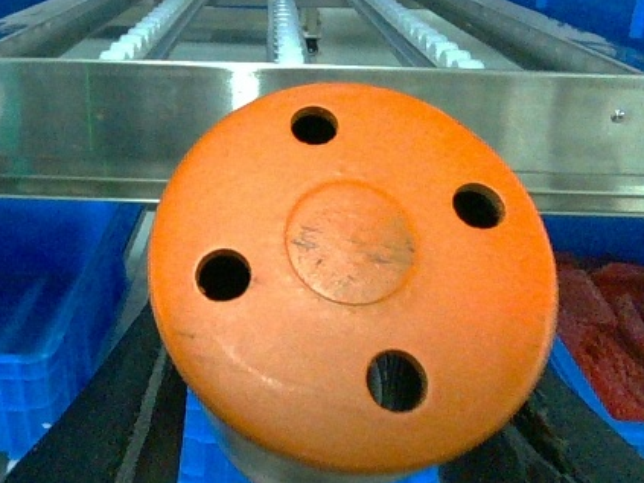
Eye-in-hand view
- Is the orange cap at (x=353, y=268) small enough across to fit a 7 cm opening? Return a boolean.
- true
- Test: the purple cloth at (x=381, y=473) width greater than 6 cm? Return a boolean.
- I don't see a purple cloth.
